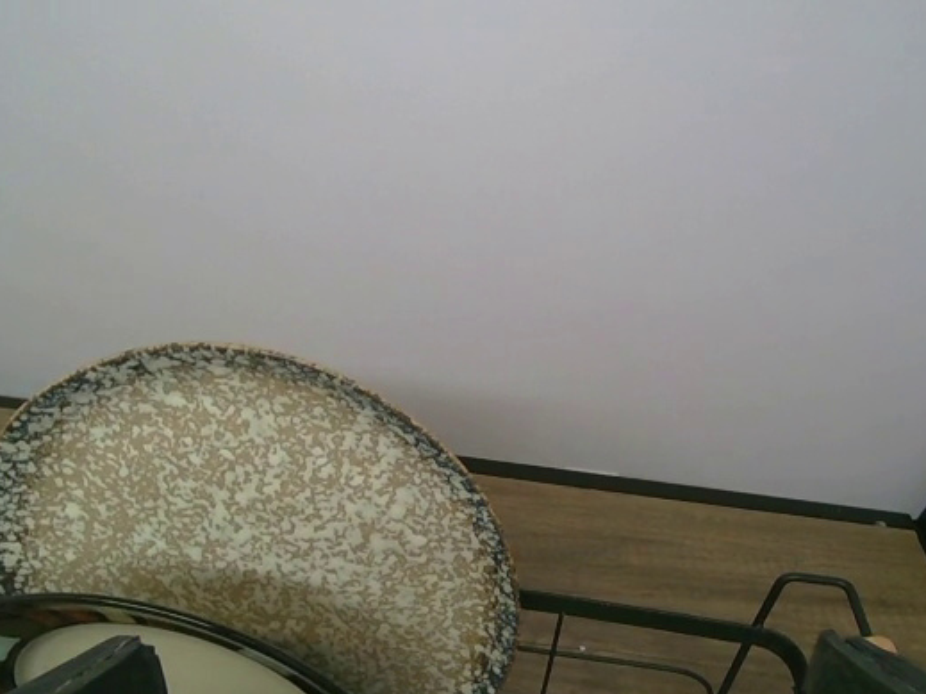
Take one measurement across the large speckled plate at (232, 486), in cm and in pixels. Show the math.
Actual size ≈ 25.0 cm
Opposite edges: (13, 420), (514, 630)
Size in pixels = √((514 − 13)² + (630 − 420)²) = 543 px
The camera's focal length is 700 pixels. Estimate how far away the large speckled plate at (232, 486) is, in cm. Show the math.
Depth = focal length × actual size ÷ size in pixels = 700 × 25.0 ÷ 543 = 32.2 cm
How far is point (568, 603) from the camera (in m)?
0.356
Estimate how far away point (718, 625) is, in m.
0.352
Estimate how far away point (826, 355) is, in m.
0.565
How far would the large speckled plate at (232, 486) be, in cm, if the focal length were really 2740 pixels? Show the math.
Depth = focal length × actual size ÷ size in pixels = 2740 × 25.0 ÷ 543 = 126.2 cm
